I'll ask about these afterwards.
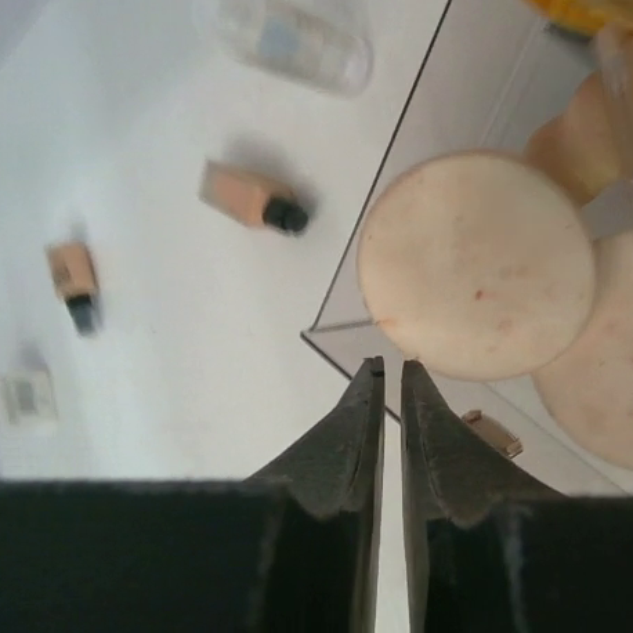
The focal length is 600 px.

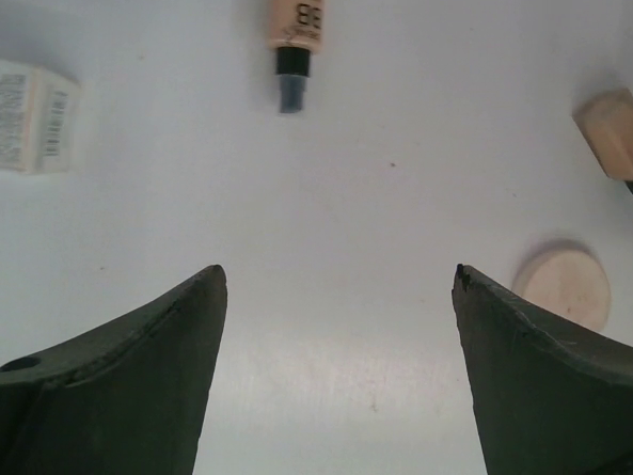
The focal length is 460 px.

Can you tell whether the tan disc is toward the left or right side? right
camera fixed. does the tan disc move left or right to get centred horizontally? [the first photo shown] left
